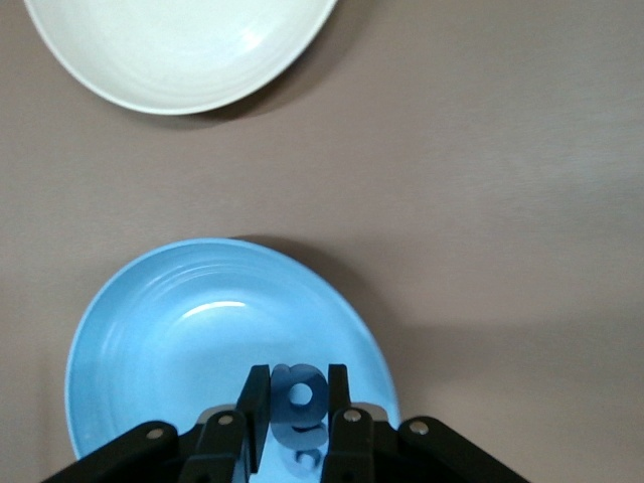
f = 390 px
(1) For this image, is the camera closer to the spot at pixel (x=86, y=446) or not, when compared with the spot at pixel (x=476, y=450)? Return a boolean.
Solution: False
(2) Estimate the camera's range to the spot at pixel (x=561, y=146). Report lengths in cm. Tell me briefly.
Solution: Approximately 20.2 cm.
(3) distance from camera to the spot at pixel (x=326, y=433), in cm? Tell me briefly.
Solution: I'd estimate 15.2 cm.
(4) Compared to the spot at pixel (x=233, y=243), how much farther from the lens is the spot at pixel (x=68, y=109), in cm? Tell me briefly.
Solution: By about 5.2 cm.
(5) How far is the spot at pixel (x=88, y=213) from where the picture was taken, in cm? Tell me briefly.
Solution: 26.2 cm.
